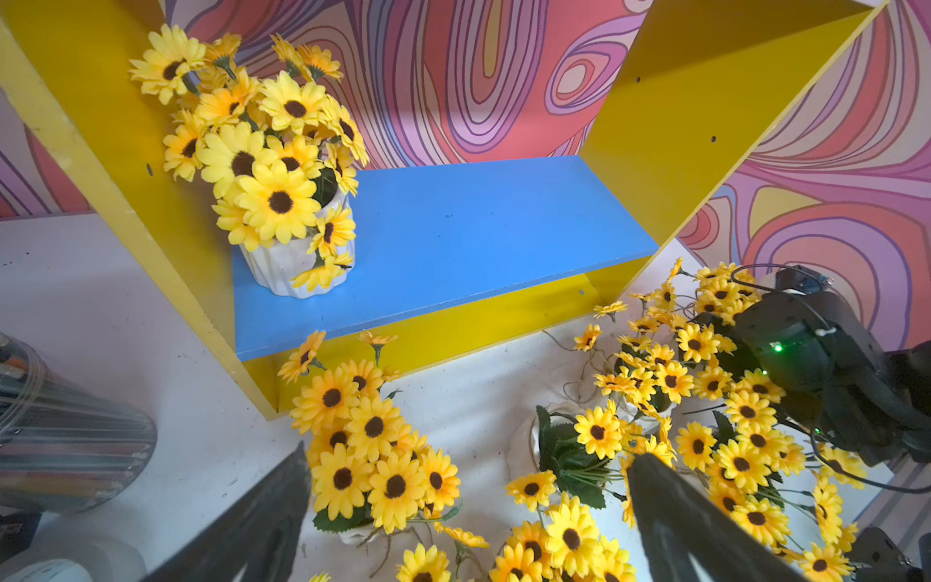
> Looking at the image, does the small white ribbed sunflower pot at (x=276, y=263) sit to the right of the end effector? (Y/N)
N
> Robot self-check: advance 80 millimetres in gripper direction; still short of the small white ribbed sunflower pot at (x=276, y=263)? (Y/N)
Y
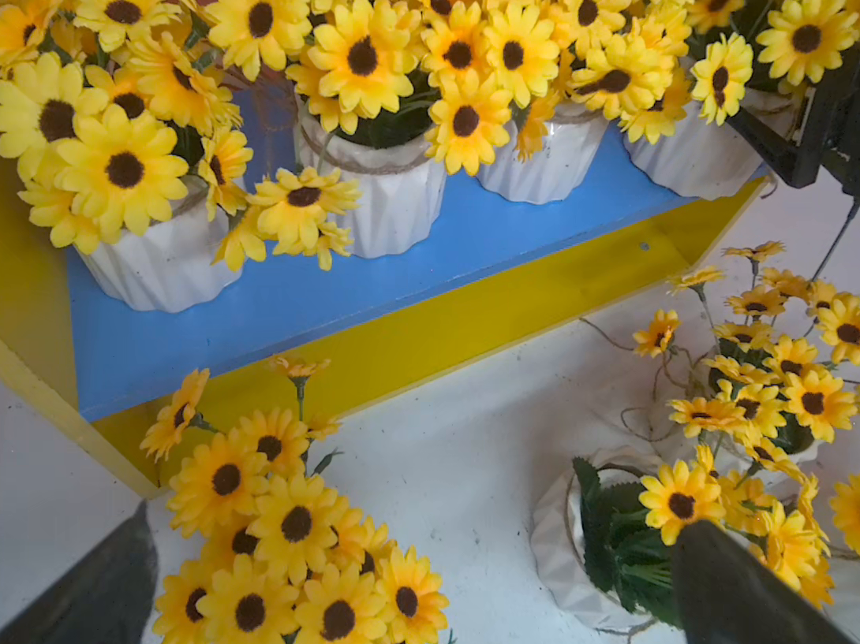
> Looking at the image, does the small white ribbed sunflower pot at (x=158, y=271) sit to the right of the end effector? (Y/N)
N
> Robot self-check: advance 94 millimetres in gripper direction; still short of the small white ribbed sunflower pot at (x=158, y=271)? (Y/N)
Y
